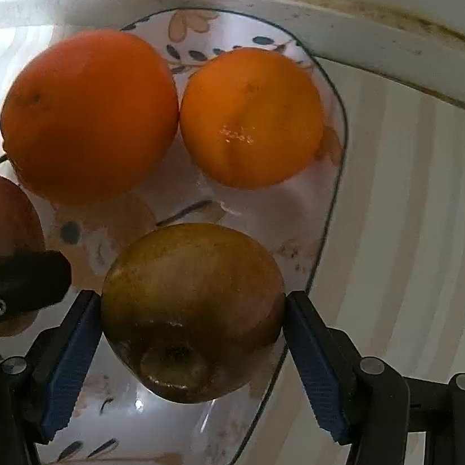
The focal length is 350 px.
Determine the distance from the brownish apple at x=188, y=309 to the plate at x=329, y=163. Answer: The Euclidean distance from the brownish apple to the plate measures 9.8 cm.
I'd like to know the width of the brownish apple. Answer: The real-world width of the brownish apple is close to 5.8 cm.
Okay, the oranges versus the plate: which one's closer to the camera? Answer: Comparing how far the oranges and the plate are from the camera, the nearer is the oranges.
